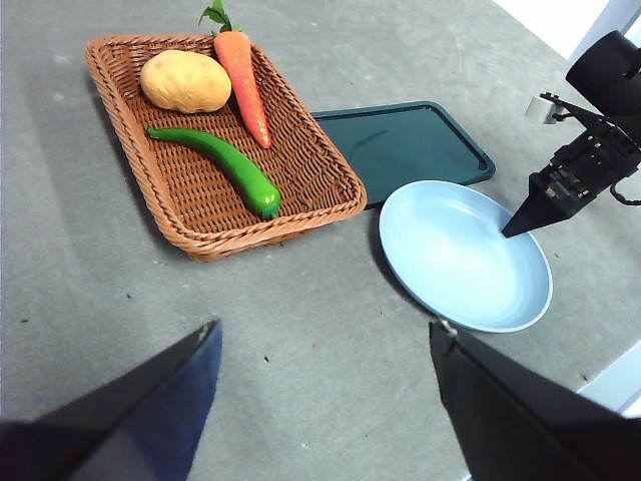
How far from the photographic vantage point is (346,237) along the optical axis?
479 millimetres

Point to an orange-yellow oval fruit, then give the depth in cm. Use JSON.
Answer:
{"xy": [185, 81], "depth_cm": 47.1}

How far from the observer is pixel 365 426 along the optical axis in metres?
0.359

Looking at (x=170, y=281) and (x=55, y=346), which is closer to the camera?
(x=55, y=346)

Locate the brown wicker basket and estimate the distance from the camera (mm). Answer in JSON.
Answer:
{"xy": [134, 162], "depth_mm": 377}

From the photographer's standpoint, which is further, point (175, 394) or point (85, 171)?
point (85, 171)

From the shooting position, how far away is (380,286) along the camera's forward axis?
45.2 centimetres

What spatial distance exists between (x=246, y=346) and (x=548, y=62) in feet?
2.952

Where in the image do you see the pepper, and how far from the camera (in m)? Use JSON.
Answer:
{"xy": [243, 171], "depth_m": 0.438}

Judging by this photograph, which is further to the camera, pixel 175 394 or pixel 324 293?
pixel 324 293

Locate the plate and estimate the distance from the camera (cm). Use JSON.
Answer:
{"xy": [441, 252], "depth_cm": 50.4}

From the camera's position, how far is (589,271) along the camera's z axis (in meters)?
0.562

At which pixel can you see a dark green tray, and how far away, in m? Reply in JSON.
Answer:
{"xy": [402, 140], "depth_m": 0.615}

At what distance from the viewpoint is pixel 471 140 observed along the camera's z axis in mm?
656

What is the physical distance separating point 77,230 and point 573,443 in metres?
0.413

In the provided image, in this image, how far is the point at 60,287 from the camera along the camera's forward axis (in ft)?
1.179

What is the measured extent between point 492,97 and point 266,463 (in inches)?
27.00

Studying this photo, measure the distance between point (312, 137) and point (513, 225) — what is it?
249 mm

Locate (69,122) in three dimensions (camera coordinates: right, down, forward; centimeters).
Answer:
(-26.5, -12.2, 46.9)

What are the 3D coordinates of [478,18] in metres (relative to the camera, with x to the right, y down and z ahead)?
(0.326, -0.484, 0.993)

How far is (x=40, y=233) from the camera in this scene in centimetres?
38.3

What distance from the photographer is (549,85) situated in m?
0.874
